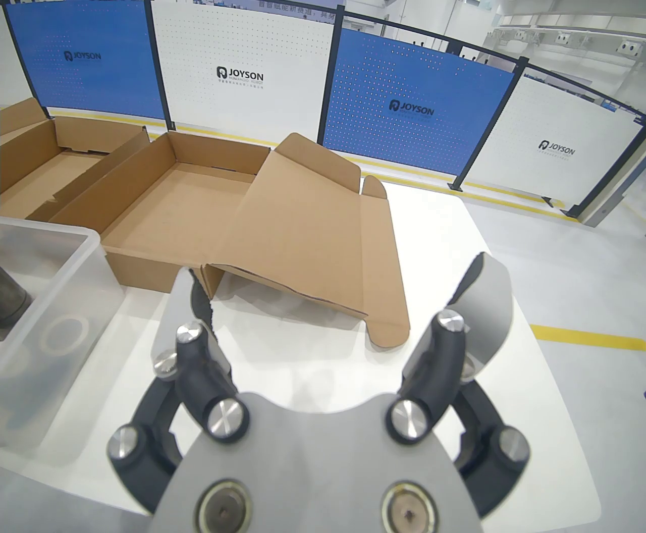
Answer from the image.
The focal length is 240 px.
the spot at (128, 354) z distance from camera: 25 cm
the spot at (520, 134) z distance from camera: 208 cm
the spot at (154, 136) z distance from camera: 228 cm
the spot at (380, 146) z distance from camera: 236 cm
